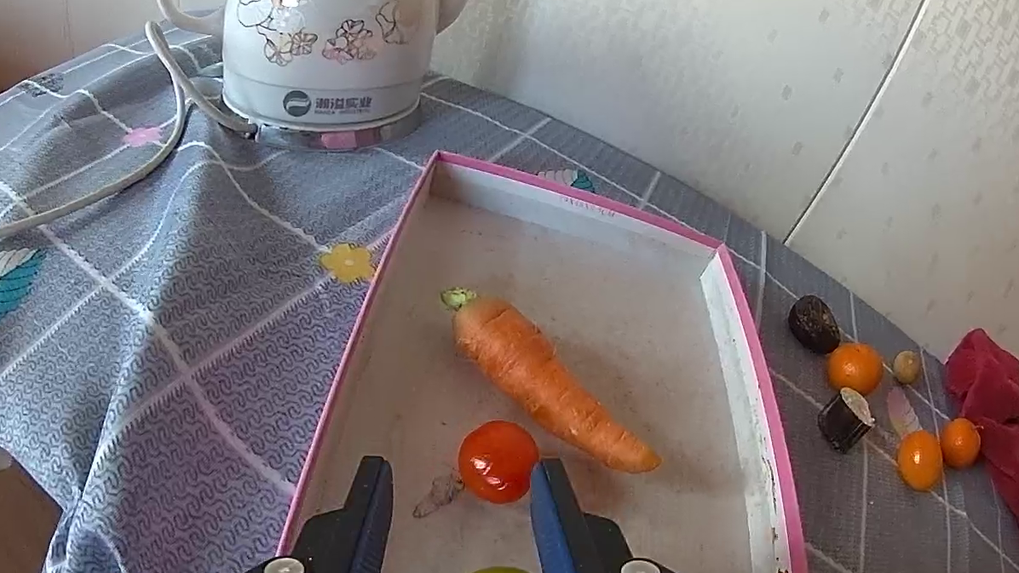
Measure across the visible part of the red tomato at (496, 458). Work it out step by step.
Real size ≈ 2.9 cm
Edges: (482, 499), (510, 421)
Size in pixels = √((510 - 482)² + (499 - 421)²) = 83 px
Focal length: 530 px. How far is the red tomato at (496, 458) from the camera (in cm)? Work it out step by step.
Distance from the camera = focal length × real size / size in pixels = 530 × 2.9 / 83 = 18.5 cm
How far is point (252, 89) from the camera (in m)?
0.289
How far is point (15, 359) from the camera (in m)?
0.170
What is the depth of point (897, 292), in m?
0.353
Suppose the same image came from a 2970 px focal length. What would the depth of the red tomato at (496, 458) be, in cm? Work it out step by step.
Distance from the camera = focal length × real size / size in pixels = 2970 × 2.9 / 83 = 103.8 cm
